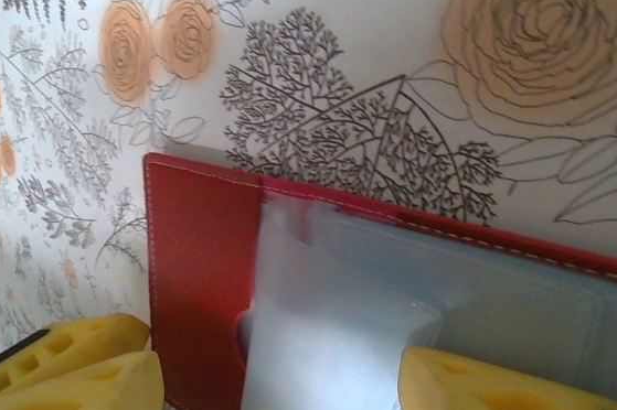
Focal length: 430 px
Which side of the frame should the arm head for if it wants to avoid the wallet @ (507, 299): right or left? left
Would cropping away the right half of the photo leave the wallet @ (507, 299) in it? no
